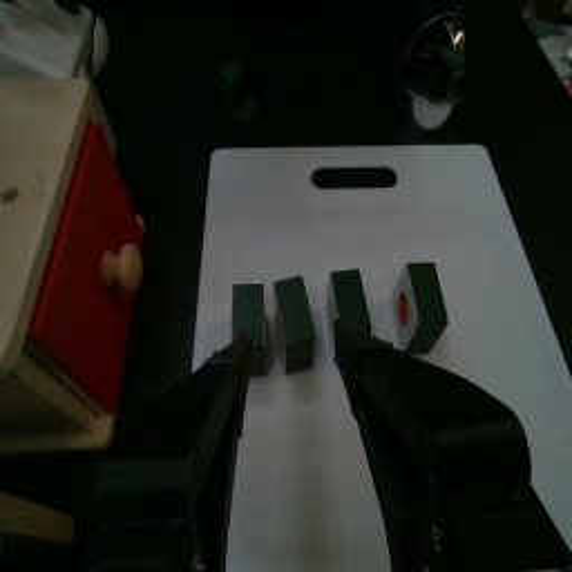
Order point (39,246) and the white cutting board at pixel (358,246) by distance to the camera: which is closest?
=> Point (39,246).
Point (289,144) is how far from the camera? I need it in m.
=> 0.310 m.
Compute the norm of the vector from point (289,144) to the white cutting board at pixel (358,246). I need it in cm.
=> 10.0 cm.
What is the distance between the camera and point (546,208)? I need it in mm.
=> 286 mm.
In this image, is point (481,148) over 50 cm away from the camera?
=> Nope.
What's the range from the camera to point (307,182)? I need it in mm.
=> 288 mm.
